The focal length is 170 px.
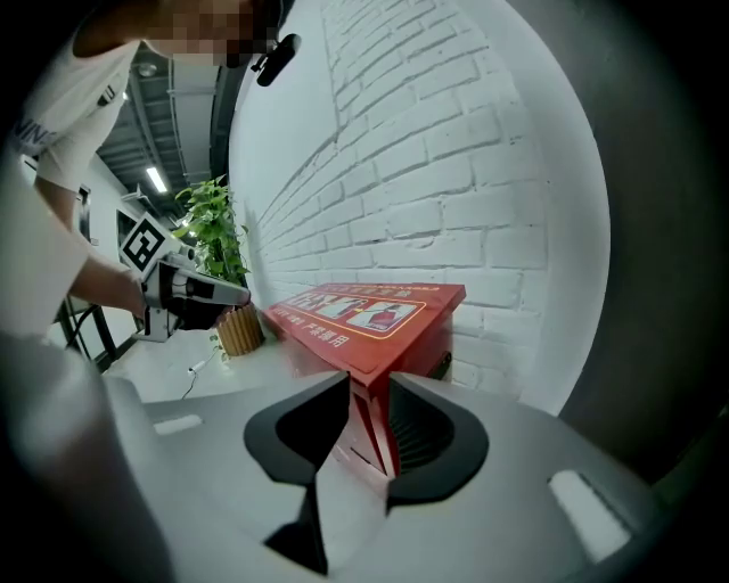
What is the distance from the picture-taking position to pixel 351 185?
1.265 feet

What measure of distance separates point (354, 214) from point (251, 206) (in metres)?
1.36

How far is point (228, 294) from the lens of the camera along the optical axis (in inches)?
7.57

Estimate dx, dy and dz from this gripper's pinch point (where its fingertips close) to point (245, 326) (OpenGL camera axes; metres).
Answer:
(-1.051, -0.275, -1.211)

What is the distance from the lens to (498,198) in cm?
19.2

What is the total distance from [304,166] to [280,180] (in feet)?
0.83

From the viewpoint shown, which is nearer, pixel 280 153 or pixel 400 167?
pixel 400 167

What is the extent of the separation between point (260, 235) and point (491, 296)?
141.6cm

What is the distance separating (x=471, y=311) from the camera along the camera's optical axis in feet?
0.88

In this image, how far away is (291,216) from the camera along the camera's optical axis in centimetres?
67.5

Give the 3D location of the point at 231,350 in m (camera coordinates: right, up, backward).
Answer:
(-1.216, -0.556, -1.283)

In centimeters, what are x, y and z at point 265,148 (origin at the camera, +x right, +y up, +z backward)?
(-56.7, 79.9, -73.4)

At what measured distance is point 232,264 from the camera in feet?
4.02

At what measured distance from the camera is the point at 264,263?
1252 millimetres

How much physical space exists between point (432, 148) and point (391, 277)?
26.2 cm

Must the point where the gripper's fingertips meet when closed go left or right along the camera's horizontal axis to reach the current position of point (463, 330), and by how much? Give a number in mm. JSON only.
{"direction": "right", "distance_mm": 185}

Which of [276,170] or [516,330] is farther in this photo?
[276,170]

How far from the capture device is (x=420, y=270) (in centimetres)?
32.1

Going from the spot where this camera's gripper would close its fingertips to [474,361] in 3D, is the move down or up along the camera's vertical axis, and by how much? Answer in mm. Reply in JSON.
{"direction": "down", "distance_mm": 84}

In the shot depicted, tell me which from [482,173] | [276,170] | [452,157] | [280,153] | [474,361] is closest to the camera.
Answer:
[482,173]

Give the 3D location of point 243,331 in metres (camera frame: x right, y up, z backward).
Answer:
(-1.072, -0.376, -1.298)

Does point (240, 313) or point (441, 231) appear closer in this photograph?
point (441, 231)

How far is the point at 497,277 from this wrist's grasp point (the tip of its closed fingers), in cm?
24.9

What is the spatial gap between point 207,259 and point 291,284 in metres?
0.86

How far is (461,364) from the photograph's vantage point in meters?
0.30

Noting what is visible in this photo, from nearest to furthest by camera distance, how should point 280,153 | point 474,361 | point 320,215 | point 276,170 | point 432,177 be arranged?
point 432,177, point 474,361, point 320,215, point 280,153, point 276,170

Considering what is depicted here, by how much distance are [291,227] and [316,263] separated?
0.25 m
